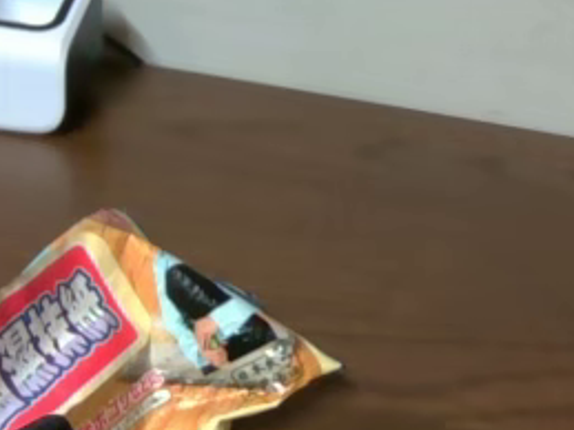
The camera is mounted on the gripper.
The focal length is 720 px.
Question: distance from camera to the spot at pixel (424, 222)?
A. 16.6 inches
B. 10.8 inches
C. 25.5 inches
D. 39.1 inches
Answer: A

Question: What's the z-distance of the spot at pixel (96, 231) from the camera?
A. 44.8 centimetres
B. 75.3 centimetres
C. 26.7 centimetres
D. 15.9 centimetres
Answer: C

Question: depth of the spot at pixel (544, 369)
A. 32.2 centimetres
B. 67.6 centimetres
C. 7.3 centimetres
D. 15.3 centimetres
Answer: A

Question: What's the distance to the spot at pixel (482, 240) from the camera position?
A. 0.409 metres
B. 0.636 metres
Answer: A

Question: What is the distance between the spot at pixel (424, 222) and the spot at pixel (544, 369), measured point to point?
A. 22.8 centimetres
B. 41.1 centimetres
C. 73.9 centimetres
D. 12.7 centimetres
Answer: D

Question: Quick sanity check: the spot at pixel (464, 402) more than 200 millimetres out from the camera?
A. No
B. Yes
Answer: B

